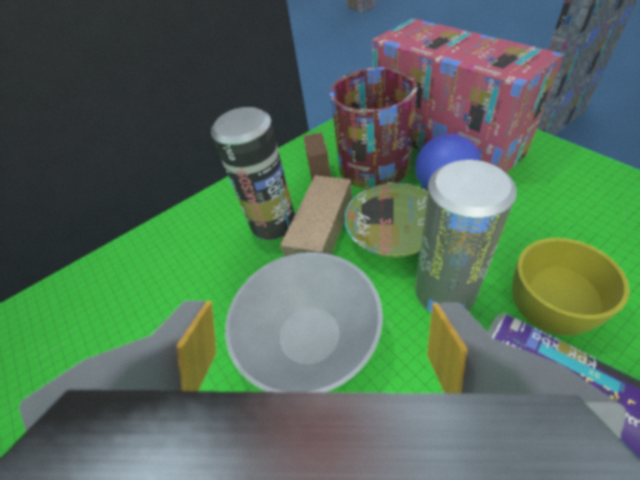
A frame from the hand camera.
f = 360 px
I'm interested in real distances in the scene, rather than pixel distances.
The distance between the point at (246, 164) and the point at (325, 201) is 3.9 inches.
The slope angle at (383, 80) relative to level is 90 deg.
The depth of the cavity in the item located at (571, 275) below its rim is 1.2 inches.
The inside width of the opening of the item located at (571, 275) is 2.8 inches.
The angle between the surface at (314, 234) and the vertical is 90 deg.
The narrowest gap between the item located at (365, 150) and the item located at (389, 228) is 1.0 inches.
